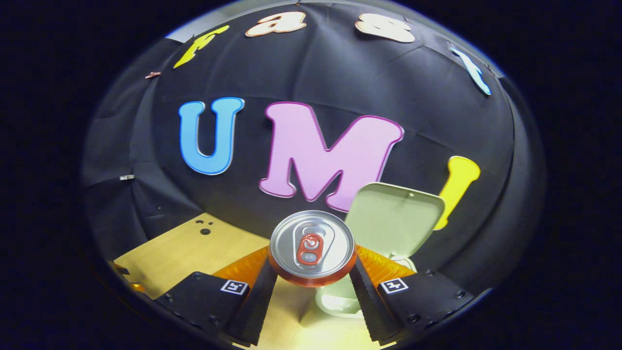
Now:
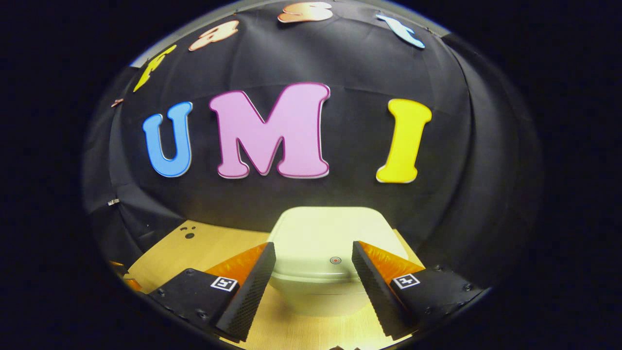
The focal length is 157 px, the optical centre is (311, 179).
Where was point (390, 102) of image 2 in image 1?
[451, 158]
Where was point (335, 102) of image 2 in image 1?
[402, 146]
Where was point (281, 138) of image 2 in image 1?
[340, 171]
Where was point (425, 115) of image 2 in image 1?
[474, 174]
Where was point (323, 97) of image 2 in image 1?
[395, 139]
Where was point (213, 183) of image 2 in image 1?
[249, 191]
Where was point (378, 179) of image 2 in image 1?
hidden
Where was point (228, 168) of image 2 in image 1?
[272, 185]
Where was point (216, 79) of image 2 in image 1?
[279, 82]
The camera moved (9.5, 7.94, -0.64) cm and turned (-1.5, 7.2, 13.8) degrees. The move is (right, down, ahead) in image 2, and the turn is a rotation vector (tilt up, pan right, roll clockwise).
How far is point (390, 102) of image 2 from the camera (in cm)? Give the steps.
Same point in image 1: (451, 158)
Lens distortion: too large to triangulate
Depth by eye ~ 34.6 cm
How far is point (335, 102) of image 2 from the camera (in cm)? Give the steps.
Same point in image 1: (402, 146)
Lens distortion: too large to triangulate
Depth by eye ~ 36.2 cm
